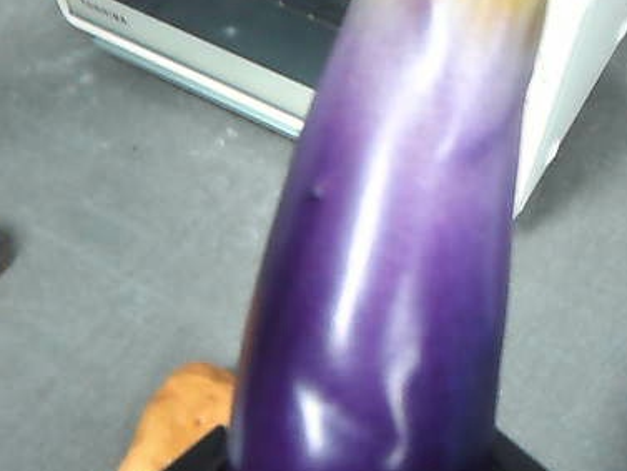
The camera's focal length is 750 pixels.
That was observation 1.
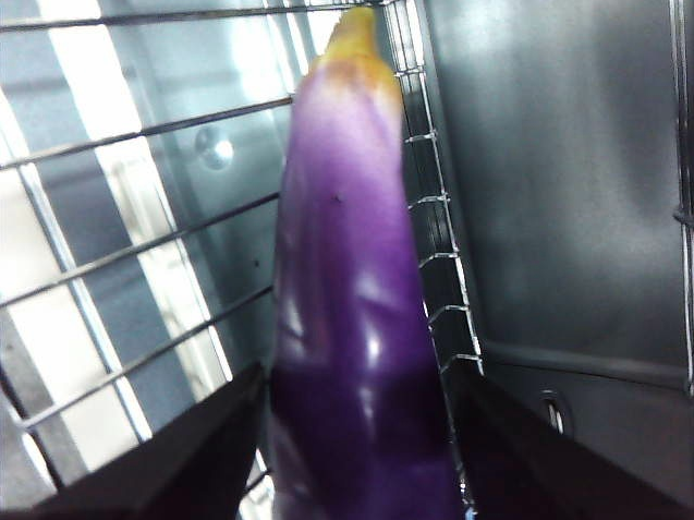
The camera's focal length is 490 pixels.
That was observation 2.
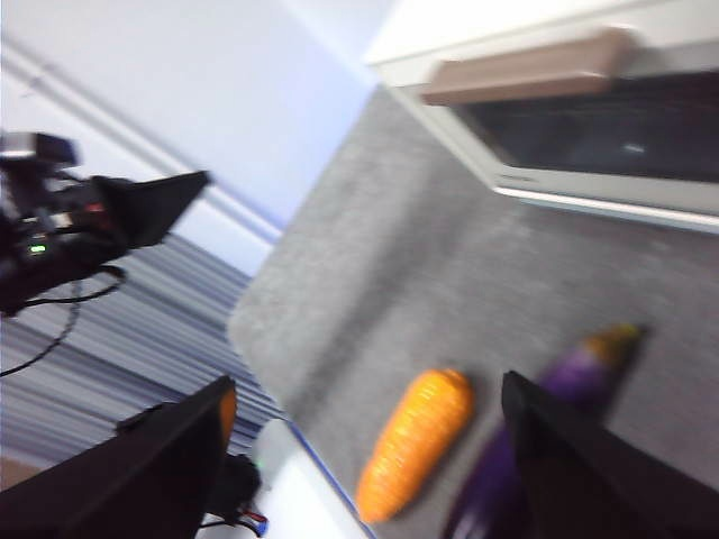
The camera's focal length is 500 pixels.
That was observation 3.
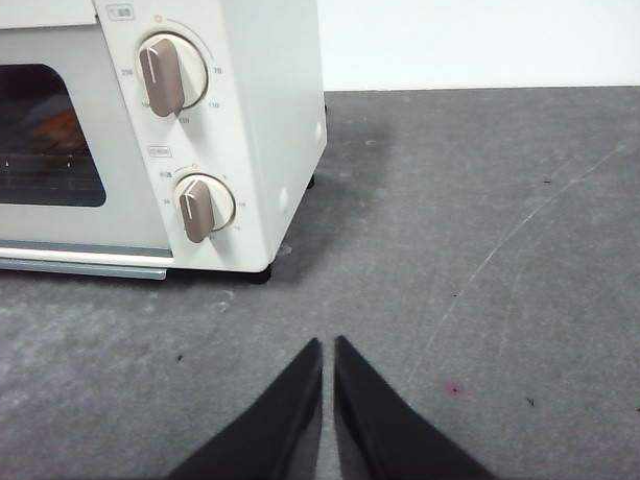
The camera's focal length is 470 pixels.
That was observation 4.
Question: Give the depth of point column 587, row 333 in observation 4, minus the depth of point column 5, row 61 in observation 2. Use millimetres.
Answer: 128 mm.

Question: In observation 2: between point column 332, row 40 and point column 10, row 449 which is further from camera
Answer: Point column 10, row 449.

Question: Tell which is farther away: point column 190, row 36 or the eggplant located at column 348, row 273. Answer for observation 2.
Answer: Point column 190, row 36.

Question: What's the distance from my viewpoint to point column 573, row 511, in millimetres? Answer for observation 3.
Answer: Roughly 88 mm.

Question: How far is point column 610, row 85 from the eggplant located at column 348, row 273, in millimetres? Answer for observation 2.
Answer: Roughly 180 mm.

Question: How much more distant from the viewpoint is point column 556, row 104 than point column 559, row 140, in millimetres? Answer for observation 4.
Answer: Roughly 88 mm.

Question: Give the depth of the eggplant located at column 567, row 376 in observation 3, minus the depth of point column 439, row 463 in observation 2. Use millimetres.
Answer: 233 mm.

